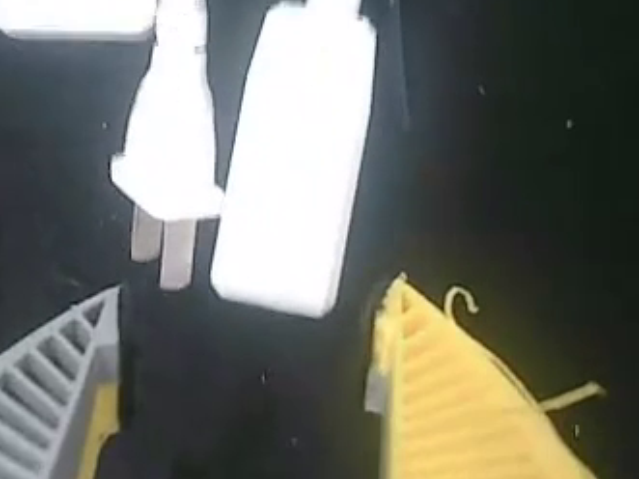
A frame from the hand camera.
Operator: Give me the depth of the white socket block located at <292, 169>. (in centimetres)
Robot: around 14.2 centimetres
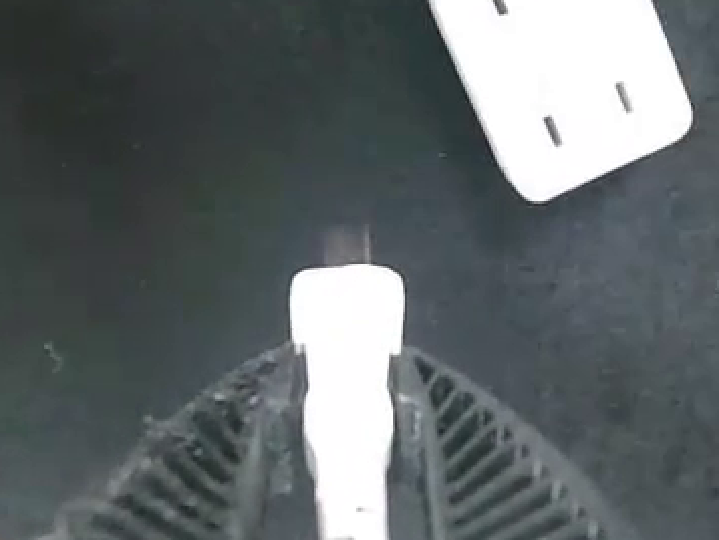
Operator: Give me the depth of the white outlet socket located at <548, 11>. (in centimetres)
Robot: around 13.7 centimetres
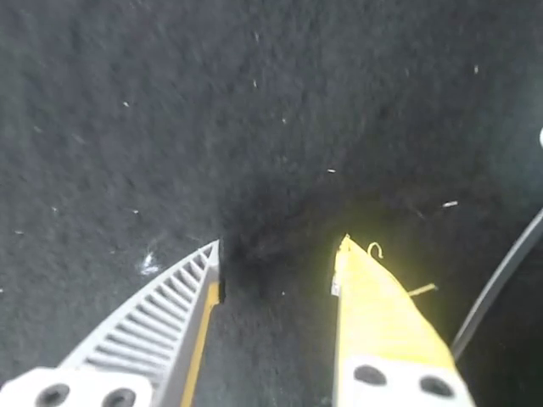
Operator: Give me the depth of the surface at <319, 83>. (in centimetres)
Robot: around 12.1 centimetres
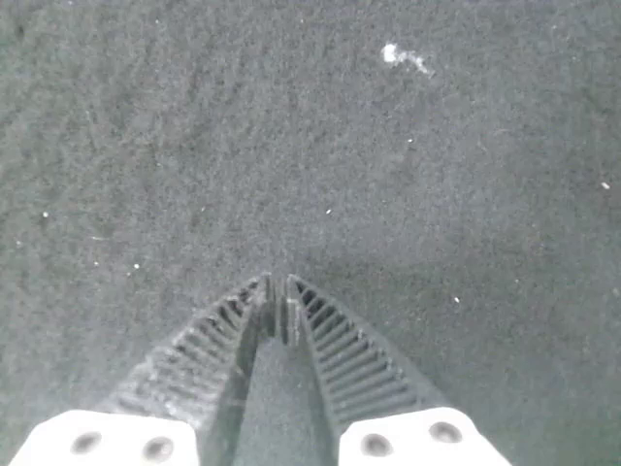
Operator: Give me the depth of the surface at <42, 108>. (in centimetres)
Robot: around 13.7 centimetres
